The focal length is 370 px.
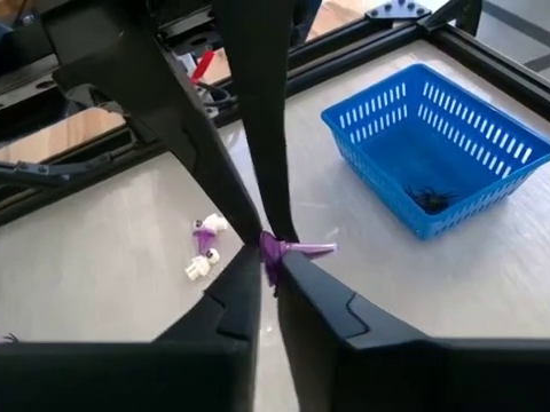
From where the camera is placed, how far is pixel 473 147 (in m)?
0.350

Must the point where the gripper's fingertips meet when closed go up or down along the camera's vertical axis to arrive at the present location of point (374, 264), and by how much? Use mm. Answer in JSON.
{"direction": "down", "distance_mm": 32}

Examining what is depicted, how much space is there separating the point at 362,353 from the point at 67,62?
9.8cm

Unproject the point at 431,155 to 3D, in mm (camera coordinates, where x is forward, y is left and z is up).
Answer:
(375, -150, 49)

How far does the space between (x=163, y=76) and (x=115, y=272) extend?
322mm

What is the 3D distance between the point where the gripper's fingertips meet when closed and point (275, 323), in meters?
0.214

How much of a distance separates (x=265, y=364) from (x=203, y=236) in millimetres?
137

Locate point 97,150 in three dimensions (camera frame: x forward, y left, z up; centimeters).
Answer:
(48.8, 24.2, 7.6)

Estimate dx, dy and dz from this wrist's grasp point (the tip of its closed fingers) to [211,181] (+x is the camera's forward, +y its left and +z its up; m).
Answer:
(0.002, 0.019, 0.025)

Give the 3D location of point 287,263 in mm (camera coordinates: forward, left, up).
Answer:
(95, -3, -15)

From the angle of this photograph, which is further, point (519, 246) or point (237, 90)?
point (519, 246)

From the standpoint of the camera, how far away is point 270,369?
0.287m

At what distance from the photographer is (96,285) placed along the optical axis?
0.367m

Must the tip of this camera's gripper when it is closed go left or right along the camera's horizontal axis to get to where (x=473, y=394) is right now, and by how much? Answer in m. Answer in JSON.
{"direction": "right", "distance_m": 0.020}

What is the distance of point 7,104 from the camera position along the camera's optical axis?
12.0 centimetres

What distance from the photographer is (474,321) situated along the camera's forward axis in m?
0.282

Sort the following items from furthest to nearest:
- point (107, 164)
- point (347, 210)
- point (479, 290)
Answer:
point (107, 164) > point (347, 210) > point (479, 290)

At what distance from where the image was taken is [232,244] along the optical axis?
1.190 ft

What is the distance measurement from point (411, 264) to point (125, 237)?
0.288m

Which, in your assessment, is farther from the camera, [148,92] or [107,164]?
[107,164]

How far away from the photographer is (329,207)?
0.367 meters

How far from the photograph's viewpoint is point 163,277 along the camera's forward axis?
35.6 centimetres

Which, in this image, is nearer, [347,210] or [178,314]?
[178,314]

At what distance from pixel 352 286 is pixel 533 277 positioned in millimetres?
130

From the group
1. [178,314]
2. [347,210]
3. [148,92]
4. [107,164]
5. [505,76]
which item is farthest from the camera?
[107,164]

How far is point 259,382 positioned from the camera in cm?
28.2

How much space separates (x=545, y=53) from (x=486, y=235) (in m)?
1.800
